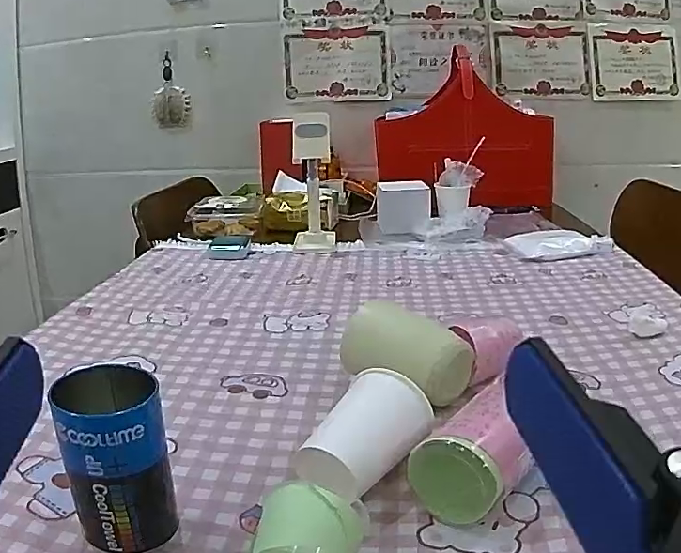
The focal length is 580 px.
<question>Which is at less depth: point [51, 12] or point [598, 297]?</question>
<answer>point [598, 297]</answer>
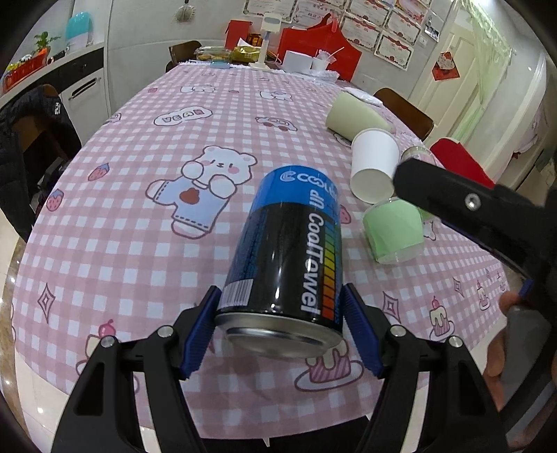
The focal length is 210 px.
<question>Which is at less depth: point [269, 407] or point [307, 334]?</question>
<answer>point [307, 334]</answer>
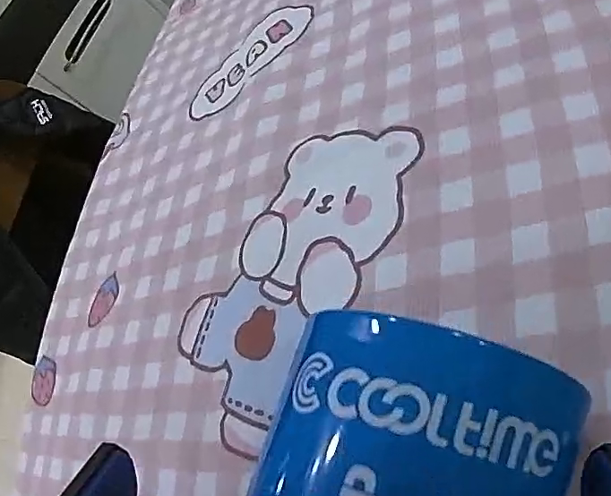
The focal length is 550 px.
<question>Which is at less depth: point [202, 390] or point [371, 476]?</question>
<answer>point [371, 476]</answer>
